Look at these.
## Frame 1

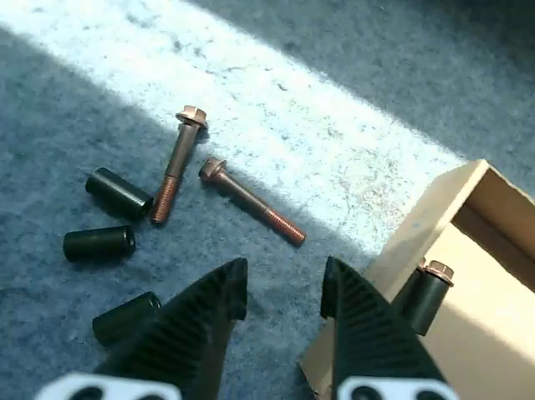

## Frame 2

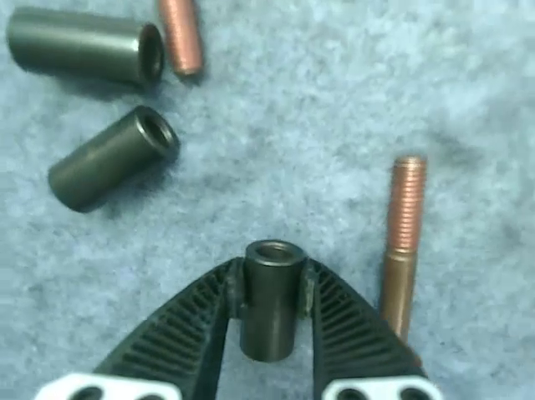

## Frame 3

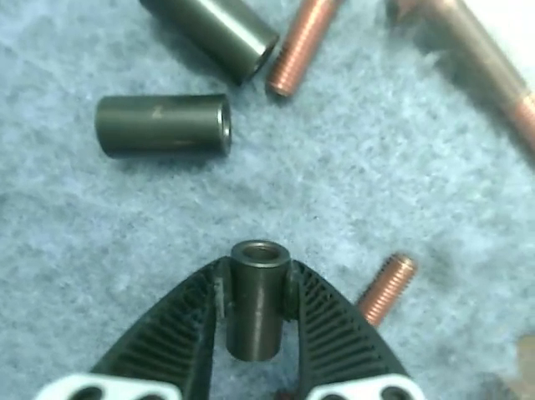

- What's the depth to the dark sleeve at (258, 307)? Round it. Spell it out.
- Eleven centimetres.
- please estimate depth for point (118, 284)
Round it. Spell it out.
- Thirteen centimetres.
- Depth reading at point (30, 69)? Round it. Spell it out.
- Eleven centimetres.
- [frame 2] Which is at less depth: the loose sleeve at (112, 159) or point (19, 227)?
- The loose sleeve at (112, 159).
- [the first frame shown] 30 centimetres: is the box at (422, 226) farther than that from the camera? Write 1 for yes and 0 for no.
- 0
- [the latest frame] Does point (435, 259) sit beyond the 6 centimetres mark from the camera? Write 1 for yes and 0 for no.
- 1
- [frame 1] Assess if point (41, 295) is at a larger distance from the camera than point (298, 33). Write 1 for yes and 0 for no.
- 0
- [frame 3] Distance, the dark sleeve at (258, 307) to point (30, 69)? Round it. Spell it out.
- Ten centimetres.
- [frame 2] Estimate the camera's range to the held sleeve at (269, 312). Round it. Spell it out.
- Eleven centimetres.
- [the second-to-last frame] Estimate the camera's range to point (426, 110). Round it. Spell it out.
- Ten centimetres.
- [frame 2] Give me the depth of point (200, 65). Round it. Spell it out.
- Ten centimetres.
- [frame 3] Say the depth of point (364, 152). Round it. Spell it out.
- Twelve centimetres.
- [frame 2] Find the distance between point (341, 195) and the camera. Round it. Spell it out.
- Eleven centimetres.
